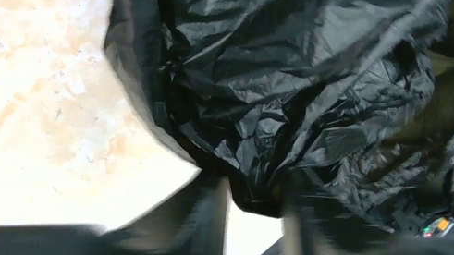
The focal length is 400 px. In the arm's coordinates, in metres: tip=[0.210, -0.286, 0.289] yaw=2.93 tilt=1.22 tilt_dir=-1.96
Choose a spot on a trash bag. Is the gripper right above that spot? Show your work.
Trash bag: pixel (330, 9)
Where the gripper would land: (254, 159)
Gap right in the picture ≈ 0.009 m
Gap up in the picture ≈ 0.045 m
Picture right, in the arm's axes = (cos(yaw), sin(yaw)) = (cos(2.93), sin(2.93)) = (-0.978, 0.210)
Picture up, in the arm's axes = (-sin(yaw), cos(yaw)) = (-0.210, -0.978)
Move = gap right × picture right + gap up × picture up = 0.009 × (-0.978, 0.210) + 0.045 × (-0.210, -0.978) = (-0.018, -0.042) m
Target = tip + move = (0.210, -0.286) + (-0.018, -0.042) = (0.192, -0.328) m
Distance to move = √((-0.018)² + (-0.042)²) = 0.046 m
Lined up (within 0.02 m)? 0.046 ≥ 0.02, so no
